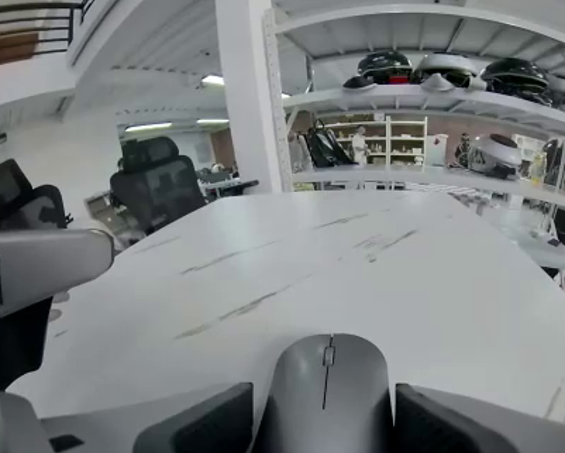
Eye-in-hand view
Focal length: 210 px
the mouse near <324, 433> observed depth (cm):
5
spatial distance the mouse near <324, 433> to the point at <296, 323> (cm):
9
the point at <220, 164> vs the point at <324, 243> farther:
point at <220, 164>
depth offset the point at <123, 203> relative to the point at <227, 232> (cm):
64
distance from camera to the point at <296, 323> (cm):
14
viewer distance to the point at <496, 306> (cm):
11
